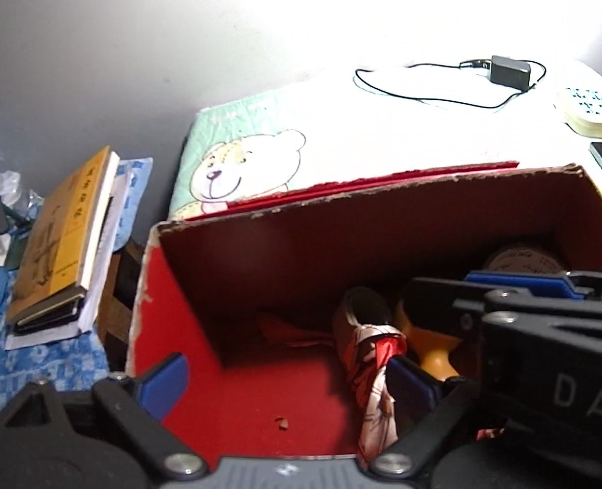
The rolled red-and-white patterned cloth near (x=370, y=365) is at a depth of 0.22 m.
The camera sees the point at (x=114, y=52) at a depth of 0.44 m.
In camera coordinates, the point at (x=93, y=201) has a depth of 0.41 m.
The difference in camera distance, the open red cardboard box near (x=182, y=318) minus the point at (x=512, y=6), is -0.20 m.
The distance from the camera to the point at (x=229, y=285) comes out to 0.26 m.
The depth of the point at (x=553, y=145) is 0.37 m.
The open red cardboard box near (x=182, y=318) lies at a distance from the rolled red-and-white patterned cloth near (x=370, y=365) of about 0.13 m.
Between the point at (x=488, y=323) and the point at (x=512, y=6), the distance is 0.63 m.
